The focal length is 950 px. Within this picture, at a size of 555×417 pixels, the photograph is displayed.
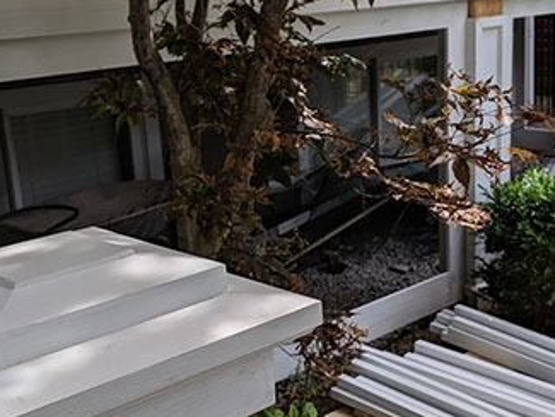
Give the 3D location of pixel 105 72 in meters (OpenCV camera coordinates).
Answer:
(-0.73, -0.57, 4.13)

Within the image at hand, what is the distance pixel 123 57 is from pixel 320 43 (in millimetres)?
1186

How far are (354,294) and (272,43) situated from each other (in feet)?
7.65

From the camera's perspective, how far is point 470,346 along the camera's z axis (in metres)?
4.66

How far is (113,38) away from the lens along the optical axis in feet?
11.5

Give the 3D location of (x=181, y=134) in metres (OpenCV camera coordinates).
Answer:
(-0.29, -0.23, 2.98)

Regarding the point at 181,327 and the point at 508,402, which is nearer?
the point at 181,327

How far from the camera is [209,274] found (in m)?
1.07

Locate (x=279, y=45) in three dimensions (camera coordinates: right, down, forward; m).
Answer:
(0.01, -0.49, 2.89)

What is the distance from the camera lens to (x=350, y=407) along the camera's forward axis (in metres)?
4.17

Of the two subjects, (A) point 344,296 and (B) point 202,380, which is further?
(A) point 344,296

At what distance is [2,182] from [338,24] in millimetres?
1624

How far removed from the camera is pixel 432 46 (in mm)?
5340

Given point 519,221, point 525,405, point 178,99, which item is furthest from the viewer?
point 519,221

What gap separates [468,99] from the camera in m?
3.05

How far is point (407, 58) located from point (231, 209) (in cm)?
294

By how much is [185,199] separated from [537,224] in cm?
240

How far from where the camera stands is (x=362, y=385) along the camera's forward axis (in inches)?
163

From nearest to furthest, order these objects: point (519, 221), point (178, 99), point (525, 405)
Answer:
point (178, 99) < point (525, 405) < point (519, 221)

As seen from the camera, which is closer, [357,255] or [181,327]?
[181,327]

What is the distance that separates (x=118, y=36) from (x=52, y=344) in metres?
2.68

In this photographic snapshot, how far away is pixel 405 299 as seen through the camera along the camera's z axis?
5.03m

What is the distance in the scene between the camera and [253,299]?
1.06 meters
